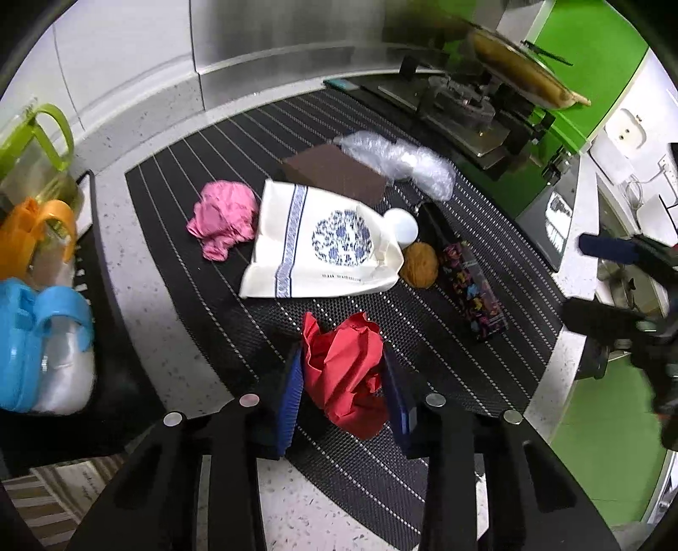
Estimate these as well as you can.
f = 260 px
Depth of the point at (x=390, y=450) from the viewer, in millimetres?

Approximately 140 mm

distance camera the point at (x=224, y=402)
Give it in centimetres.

Approximately 13.7 cm

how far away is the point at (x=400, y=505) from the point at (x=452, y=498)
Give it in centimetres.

Approximately 13.0 cm

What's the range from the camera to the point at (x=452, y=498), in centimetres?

Approximately 3.9 cm

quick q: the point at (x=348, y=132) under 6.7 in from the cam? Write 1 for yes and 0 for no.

0

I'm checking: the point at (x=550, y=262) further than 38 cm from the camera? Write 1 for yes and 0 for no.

0

